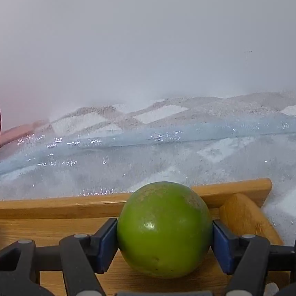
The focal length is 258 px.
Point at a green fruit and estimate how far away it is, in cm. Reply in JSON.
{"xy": [164, 228], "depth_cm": 11.3}
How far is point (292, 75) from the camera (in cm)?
46.4
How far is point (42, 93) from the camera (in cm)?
53.1
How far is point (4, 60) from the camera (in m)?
0.485
